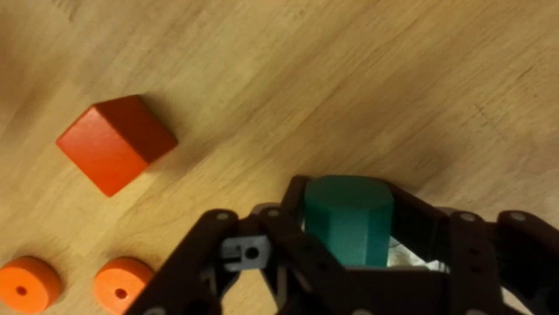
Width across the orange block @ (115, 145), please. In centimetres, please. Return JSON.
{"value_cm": 4.1}

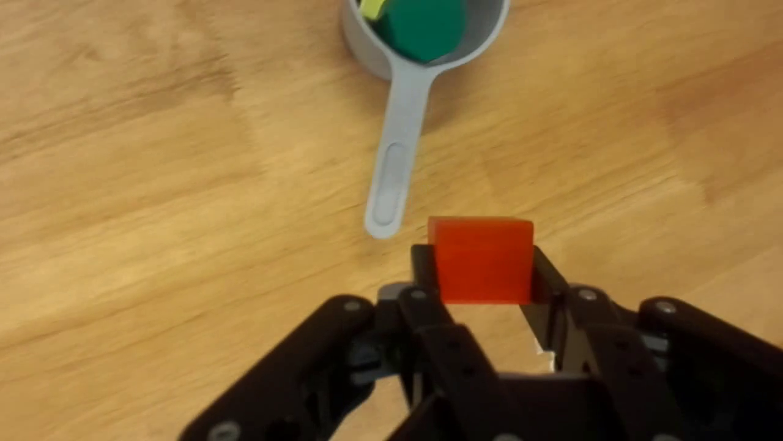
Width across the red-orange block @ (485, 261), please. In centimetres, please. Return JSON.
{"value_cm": 3.3}

